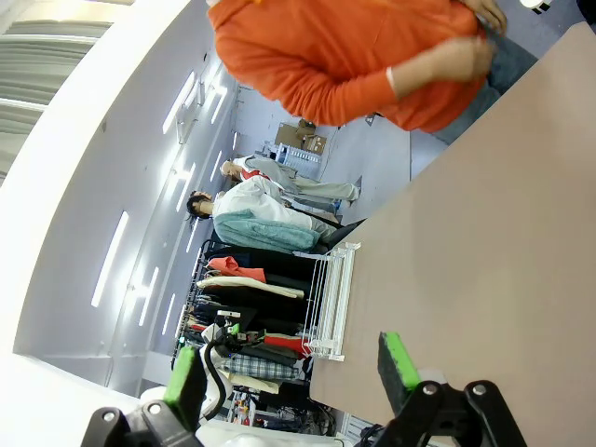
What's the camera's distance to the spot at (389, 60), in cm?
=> around 63.5 centimetres
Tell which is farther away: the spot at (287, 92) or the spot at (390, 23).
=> the spot at (287, 92)
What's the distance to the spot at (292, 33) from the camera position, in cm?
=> around 63.1 centimetres
